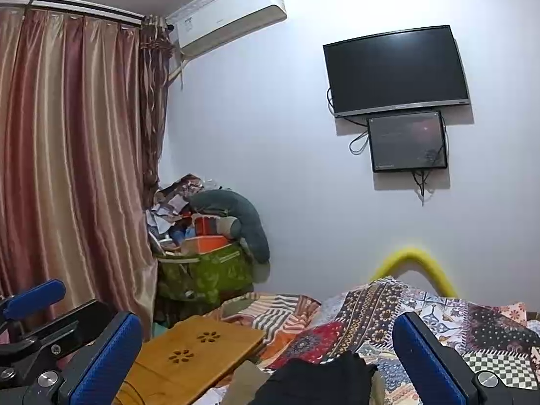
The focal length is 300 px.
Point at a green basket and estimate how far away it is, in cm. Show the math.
Position in the image: (191, 277)
Edge pixels: (199, 254), (208, 302)
Apparent size = √((208 - 199)² + (302 - 254)²) = 49 px
True size ≈ 29.0 cm
Distance = focal length · true size / apparent size = 300 · 29.0 / 49 = 177.6 cm
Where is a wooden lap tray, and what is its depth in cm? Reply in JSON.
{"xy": [181, 363], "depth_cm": 81.7}
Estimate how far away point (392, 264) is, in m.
1.560
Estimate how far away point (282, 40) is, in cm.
162.0
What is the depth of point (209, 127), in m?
2.049
